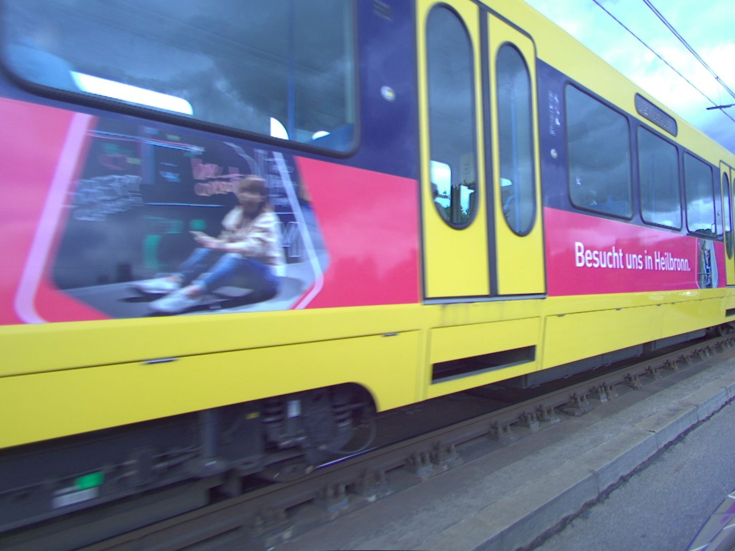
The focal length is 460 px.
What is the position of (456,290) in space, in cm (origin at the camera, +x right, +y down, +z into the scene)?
(57, 9, 290)

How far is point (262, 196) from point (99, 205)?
0.65 m

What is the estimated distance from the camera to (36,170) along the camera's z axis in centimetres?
153

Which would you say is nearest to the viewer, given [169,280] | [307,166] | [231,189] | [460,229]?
[169,280]

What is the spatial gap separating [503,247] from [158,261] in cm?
231

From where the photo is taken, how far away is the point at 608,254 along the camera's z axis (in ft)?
14.4

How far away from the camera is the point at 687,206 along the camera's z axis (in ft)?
19.9

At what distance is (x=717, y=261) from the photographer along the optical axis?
6833 mm

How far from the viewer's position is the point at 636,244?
4.85 metres

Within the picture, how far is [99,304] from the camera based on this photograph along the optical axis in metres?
1.63

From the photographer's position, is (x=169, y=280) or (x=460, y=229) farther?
(x=460, y=229)

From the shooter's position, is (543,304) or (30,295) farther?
(543,304)

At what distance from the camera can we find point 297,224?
2186 millimetres

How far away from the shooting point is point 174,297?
1791 mm

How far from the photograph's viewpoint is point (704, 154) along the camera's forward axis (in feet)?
21.9

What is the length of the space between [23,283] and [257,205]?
0.89 metres

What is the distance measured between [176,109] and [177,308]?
0.75 m

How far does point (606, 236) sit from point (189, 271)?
397 centimetres

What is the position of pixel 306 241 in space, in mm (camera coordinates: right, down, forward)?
(-296, -160, 2234)

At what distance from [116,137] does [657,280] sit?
558 centimetres

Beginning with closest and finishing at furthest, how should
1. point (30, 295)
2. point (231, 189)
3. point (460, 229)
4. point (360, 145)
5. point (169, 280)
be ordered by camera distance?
1. point (30, 295)
2. point (169, 280)
3. point (231, 189)
4. point (360, 145)
5. point (460, 229)

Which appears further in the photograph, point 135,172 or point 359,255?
point 359,255

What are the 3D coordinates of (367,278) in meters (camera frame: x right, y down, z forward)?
(0.00, 0.01, 2.48)
